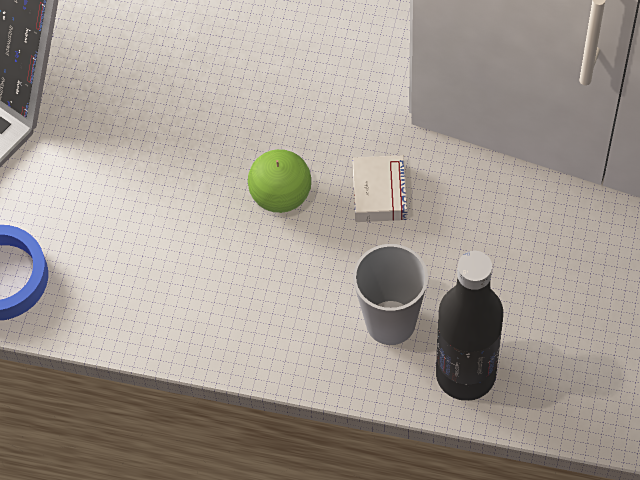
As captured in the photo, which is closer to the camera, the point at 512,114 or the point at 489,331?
the point at 489,331

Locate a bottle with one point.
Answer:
(469, 331)

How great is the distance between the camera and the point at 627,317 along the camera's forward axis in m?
1.80

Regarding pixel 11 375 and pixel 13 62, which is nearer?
pixel 13 62

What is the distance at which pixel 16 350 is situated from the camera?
180.5 centimetres

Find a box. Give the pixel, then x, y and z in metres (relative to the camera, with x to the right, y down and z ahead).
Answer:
(379, 188), at (0.062, -0.053, 1.852)

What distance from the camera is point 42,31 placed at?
72.33 inches

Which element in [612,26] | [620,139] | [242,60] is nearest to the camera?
[612,26]

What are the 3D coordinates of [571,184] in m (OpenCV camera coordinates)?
(0.264, -0.058, 1.871)

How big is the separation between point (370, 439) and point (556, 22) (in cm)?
106.3

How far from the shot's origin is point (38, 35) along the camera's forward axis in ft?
6.05

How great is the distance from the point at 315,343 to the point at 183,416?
0.86m

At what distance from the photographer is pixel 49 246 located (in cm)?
185.9

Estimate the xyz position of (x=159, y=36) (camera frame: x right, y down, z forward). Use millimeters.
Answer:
(-178, -226, 1980)

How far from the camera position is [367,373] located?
1.78m

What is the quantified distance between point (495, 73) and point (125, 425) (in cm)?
105.6

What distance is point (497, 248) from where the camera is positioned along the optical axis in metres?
1.84

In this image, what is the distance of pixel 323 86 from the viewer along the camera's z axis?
1.94 meters

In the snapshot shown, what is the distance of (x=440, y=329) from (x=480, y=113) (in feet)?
0.92
